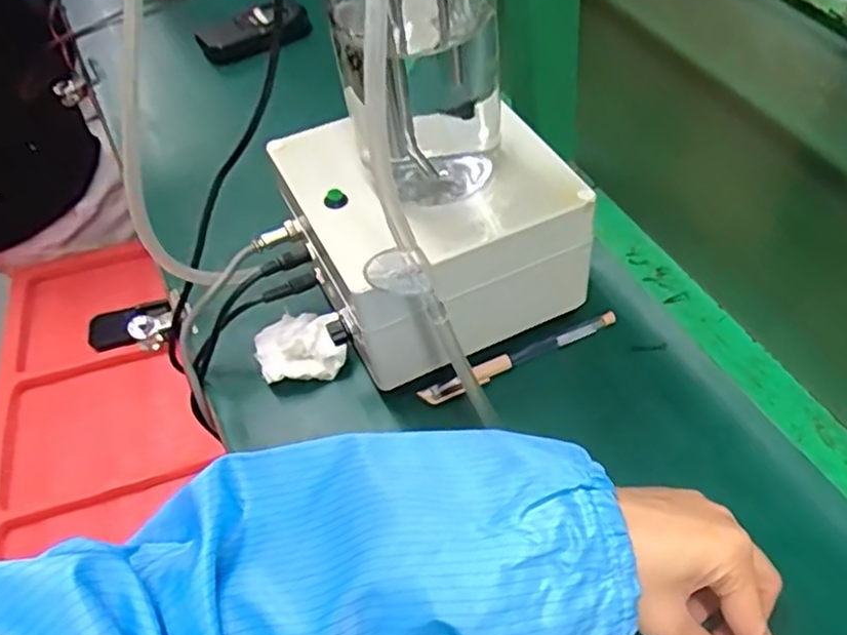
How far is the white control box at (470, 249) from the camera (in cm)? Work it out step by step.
Opposite edges: (326, 296), (587, 185)
True span across the line of sight ≈ 19.3 cm
Apparent span = √((587 − 326)² + (296 − 185)²) = 284 px
Focal length ≈ 680 px
Depth = focal length × true span / apparent span = 680 × 19.3 / 284 = 46.2 cm
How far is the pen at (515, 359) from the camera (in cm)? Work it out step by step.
Opposite edges: (422, 401), (616, 315)
True span across the line of sight ≈ 14.6 cm
Apparent span = √((616 − 422)² + (401 − 315)²) = 212 px
Depth = focal length × true span / apparent span = 680 × 14.6 / 212 = 46.8 cm
